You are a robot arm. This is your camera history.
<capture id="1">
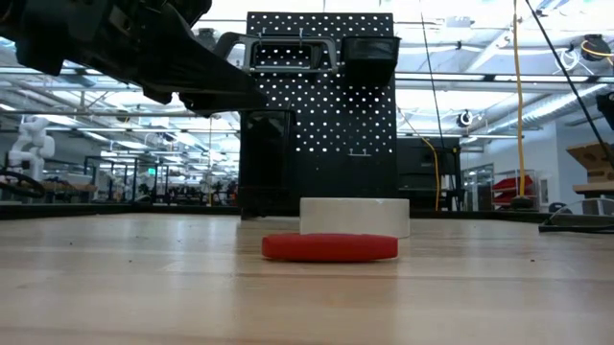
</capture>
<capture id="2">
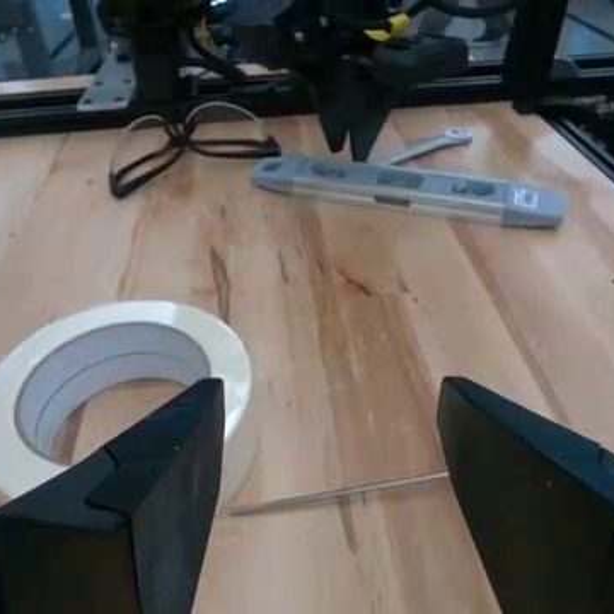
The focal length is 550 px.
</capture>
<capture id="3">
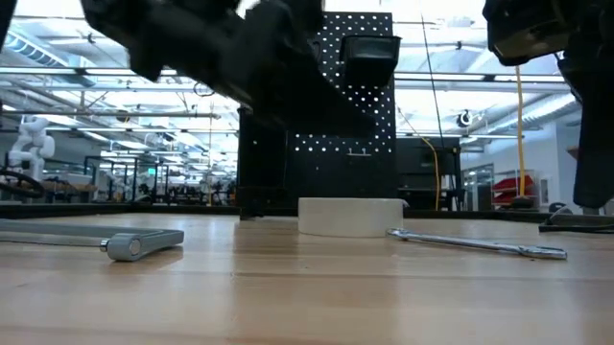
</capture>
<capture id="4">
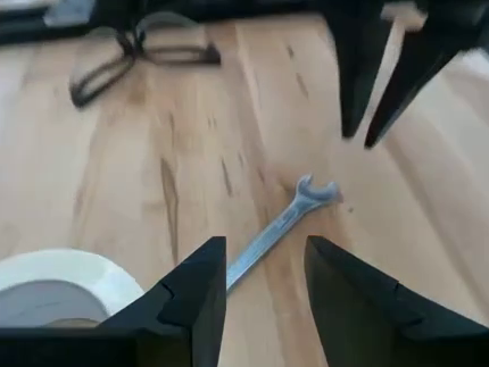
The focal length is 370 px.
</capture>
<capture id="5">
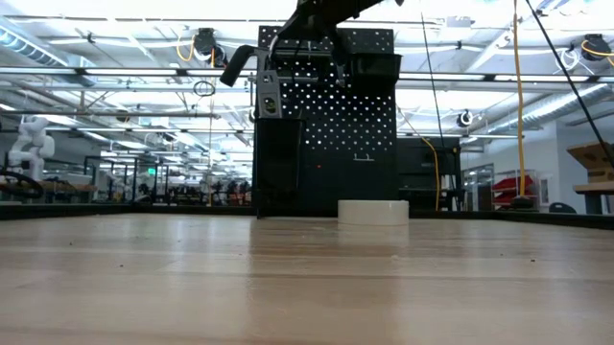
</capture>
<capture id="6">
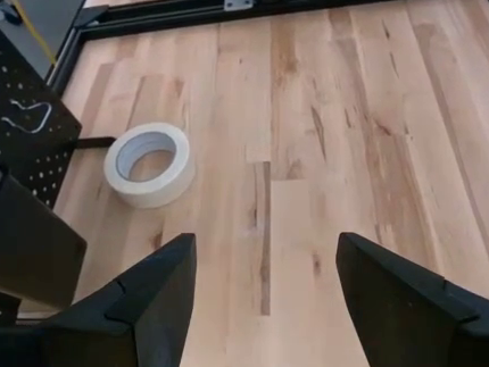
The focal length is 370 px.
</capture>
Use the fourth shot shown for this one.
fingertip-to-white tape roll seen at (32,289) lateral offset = 4.1 inches to the left
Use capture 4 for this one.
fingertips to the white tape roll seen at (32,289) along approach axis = 1.8 inches
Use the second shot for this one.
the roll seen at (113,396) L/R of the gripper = Left
